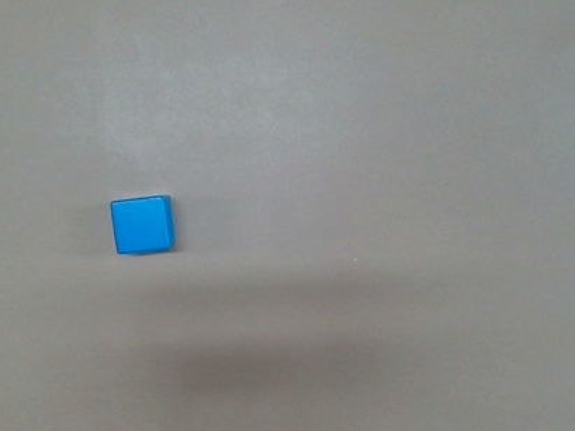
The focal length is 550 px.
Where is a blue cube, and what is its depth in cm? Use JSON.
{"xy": [144, 221], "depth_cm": 50.2}
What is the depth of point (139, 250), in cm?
50.8
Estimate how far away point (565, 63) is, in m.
0.52
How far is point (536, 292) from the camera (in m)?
0.55
